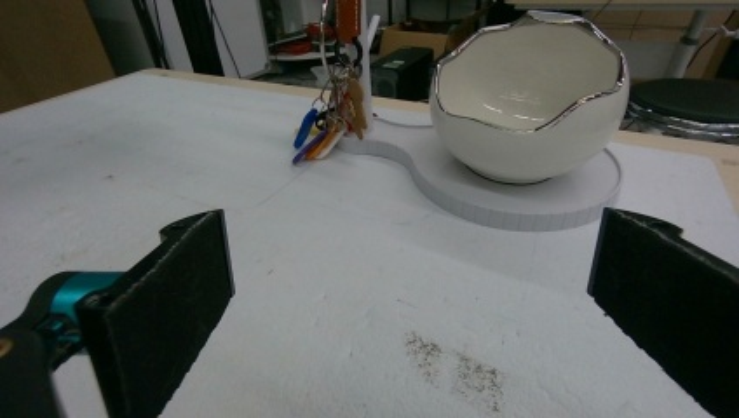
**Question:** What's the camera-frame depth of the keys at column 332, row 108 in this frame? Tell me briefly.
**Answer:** 35.3 cm or so.

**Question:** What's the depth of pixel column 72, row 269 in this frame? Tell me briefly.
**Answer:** 25.4 cm or so.

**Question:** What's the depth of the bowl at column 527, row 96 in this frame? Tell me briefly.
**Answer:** 31.8 cm or so.

